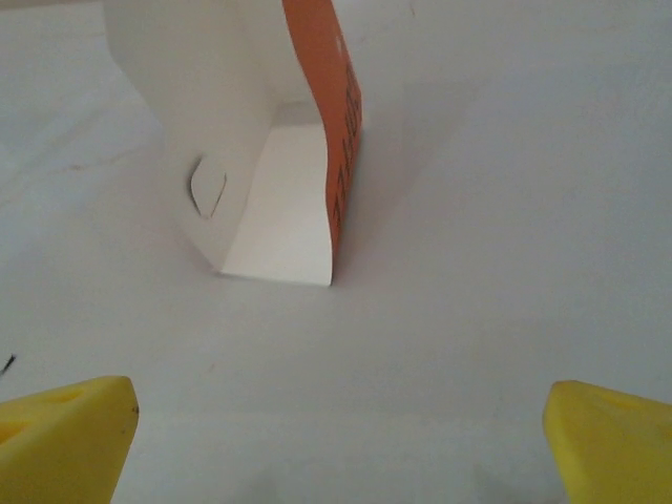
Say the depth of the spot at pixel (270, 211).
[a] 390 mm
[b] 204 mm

b

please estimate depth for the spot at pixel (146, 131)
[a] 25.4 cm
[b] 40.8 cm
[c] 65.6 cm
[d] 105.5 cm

a

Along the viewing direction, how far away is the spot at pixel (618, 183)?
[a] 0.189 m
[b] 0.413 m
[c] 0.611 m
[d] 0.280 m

a

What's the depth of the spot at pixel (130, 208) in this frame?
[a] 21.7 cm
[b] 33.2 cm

a

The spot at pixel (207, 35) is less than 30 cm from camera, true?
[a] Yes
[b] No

a

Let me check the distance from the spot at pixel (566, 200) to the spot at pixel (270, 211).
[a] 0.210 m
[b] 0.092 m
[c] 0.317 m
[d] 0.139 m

d

